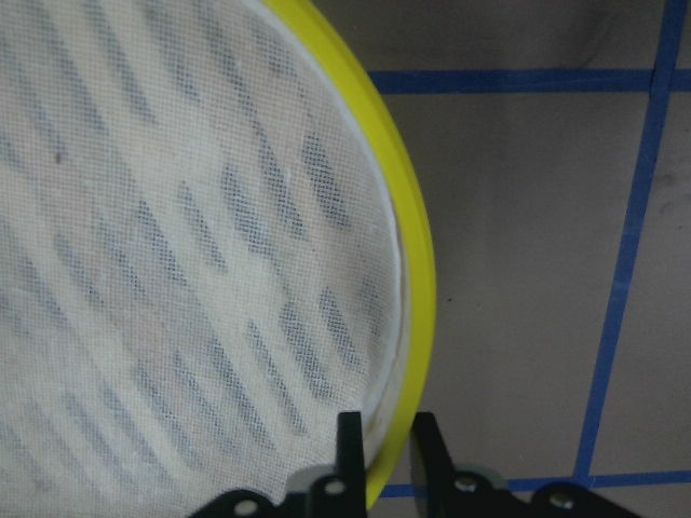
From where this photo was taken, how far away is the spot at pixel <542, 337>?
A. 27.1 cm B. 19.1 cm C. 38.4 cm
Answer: A
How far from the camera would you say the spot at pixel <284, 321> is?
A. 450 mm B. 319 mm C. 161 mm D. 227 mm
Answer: C
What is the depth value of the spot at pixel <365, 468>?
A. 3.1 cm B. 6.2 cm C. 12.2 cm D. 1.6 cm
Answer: C
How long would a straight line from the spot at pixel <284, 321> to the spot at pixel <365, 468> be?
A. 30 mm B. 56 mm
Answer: B
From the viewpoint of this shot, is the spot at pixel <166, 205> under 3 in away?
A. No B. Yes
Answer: A
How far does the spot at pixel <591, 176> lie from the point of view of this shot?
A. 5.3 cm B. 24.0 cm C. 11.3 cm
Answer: B
